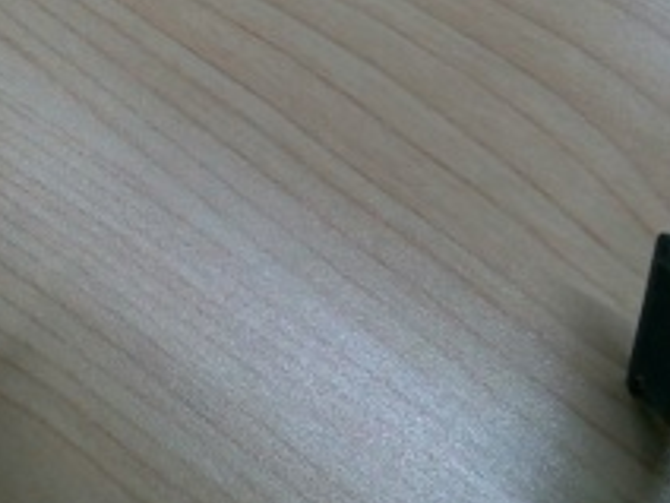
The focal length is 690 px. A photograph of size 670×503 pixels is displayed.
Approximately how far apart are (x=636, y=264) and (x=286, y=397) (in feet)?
0.192

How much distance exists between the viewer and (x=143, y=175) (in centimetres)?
11.0

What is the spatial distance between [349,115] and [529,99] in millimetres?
32

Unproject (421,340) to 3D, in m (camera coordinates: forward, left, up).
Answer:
(0.104, -0.012, -0.013)

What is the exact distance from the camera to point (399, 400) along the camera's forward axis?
0.329 feet

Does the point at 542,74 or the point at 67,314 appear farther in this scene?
the point at 542,74

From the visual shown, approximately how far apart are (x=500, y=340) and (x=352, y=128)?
0.137 feet

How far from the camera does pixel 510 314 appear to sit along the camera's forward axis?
107 millimetres

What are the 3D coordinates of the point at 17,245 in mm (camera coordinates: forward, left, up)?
(102, 50, 1)

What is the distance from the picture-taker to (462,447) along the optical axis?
0.099 m

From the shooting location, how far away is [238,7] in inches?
4.98

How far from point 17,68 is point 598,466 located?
0.112 metres

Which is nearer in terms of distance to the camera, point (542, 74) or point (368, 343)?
point (368, 343)

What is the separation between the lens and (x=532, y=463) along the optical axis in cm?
9.9

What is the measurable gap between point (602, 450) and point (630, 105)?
6.0cm

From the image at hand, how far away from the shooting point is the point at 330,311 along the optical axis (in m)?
0.104

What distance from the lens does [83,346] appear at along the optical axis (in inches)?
3.83

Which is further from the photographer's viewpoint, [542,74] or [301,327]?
[542,74]

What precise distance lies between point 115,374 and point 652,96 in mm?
102

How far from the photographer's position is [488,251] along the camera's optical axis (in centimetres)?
11.1

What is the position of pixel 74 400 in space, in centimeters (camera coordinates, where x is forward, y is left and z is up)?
(9.4, 3.7, -2.1)
